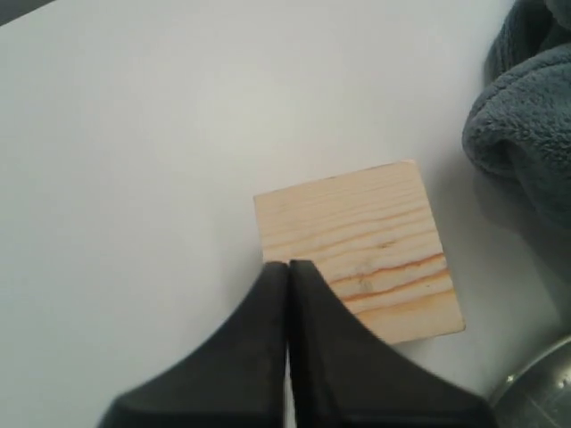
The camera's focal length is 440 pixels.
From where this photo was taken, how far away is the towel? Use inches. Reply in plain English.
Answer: The picture puts the towel at a depth of 7.6 inches.
